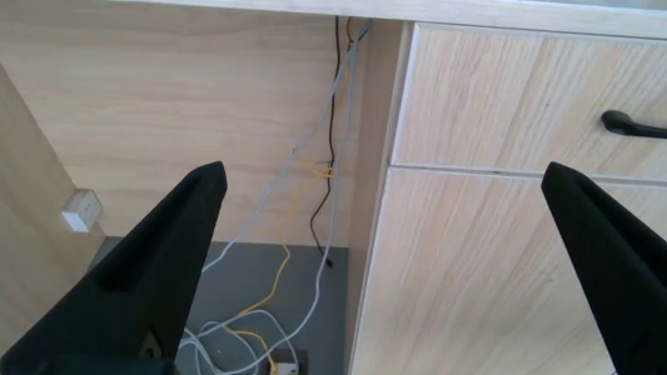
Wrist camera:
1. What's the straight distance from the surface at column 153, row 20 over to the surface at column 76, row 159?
approximately 0.467 m
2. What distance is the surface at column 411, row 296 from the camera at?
approximately 0.521 m
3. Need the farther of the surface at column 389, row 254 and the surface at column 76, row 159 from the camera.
the surface at column 76, row 159
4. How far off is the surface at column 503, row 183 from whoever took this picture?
approximately 0.369 m
